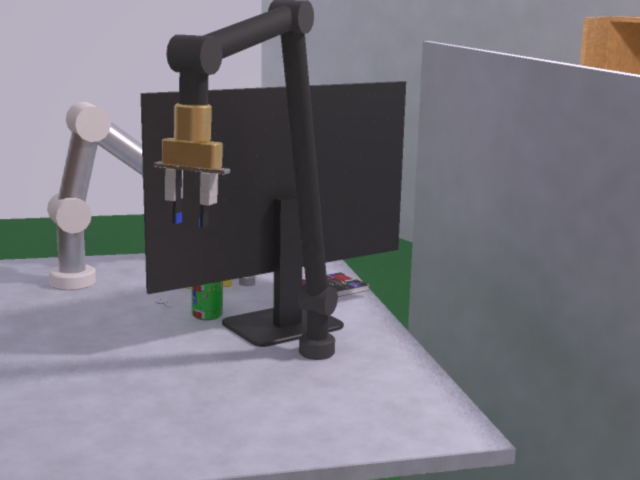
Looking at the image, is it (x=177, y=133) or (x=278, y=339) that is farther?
(x=278, y=339)

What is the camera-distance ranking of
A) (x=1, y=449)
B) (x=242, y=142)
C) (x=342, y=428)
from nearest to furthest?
(x=1, y=449)
(x=342, y=428)
(x=242, y=142)

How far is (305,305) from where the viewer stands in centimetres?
172.3

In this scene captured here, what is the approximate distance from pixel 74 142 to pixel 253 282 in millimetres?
525

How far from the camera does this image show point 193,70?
1.26m

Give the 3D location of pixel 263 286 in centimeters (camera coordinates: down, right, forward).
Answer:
(11.1, -13.5, 215.9)

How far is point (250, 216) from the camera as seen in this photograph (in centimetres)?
179.5

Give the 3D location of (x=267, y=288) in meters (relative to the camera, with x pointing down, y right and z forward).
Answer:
(0.115, -0.125, 2.145)

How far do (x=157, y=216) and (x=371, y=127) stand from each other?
513 millimetres

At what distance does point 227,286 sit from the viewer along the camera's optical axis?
84.54 inches

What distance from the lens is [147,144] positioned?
1634 millimetres

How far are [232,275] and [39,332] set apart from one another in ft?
1.36

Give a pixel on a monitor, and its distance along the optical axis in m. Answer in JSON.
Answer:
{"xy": [268, 195], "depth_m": 1.807}

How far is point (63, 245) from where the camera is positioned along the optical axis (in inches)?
82.34

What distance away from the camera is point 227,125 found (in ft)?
5.64

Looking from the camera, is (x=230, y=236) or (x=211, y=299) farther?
(x=211, y=299)

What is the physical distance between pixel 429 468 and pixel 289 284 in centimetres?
58.2

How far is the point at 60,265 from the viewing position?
2111mm
